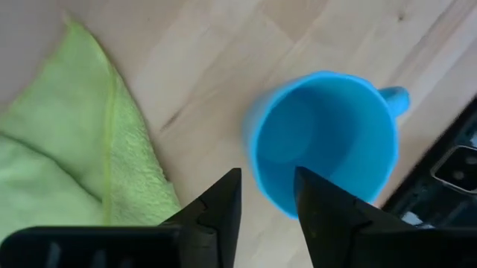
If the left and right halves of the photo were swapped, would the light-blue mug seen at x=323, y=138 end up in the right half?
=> no
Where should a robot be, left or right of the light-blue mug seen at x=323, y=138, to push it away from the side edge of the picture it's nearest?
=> right
